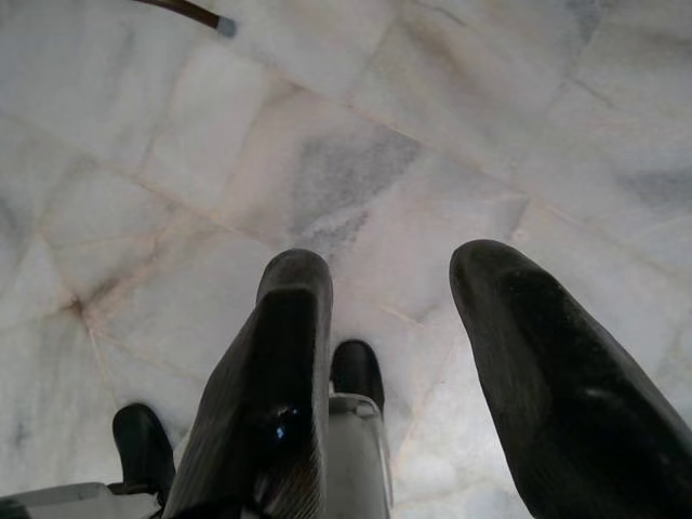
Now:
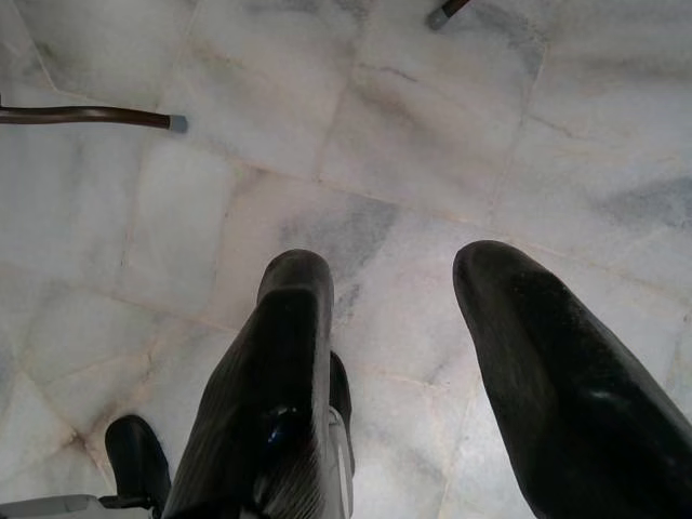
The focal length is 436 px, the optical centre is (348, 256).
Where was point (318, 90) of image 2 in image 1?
[367, 18]
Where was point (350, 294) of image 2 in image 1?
[357, 220]
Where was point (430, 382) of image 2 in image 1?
[419, 320]
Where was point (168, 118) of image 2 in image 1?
[218, 18]
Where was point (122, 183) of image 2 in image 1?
[163, 75]
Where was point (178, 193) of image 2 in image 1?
[214, 93]
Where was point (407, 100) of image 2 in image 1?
[452, 42]
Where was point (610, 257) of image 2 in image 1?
[626, 235]
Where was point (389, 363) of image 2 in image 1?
[382, 294]
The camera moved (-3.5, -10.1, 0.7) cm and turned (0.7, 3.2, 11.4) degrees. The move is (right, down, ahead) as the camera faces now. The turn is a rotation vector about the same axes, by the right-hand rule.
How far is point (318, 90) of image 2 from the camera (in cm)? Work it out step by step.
Match in image 1: (367, 18)
Lens distortion: small
Without the rotation = (367, 18) rotated by (-0.7, -3.2, -11.4) degrees = (296, 28)
Parallax in y = 28 − 90 = -62 px
Pixels from centre = 28 − 256 = -228 px
Depth = (focal length × move down − pixels from centre × move ahead) ÷ parallax = (436 × (-10.1) − (-228) × 0.7) ÷ (-62) = (-4403.6 − (-159.6)) ÷ (-62) = -4244 ÷ (-62) = 68.5 cm
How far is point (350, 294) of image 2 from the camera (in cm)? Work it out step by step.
Match in image 1: (357, 220)
Lens distortion: small
Without the rotation = (357, 220) rotated by (-0.7, -3.2, -11.4) degrees = (326, 227)
Parallax in y = 227 − 294 = -67 px
Pixels from centre = 227 − 256 = -29 px
Depth = (focal length × move down − pixels from centre × move ahead) ÷ parallax = (436 × (-10.1) − (-29) × 0.7) ÷ (-67) = (-4403.6 − (-20.3)) ÷ (-67) = -4383.3 ÷ (-67) = 65.4 cm
